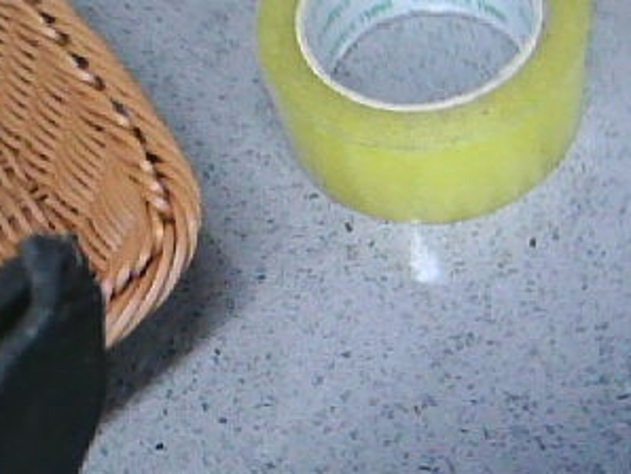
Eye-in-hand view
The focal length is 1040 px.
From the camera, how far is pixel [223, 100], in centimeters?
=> 39.0
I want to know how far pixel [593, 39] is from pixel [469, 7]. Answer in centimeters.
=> 4.9
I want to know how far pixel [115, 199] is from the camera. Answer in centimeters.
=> 32.2
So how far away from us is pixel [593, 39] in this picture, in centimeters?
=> 37.3
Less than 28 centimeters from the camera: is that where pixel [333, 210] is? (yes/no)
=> No
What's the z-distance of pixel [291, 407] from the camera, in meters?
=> 0.329
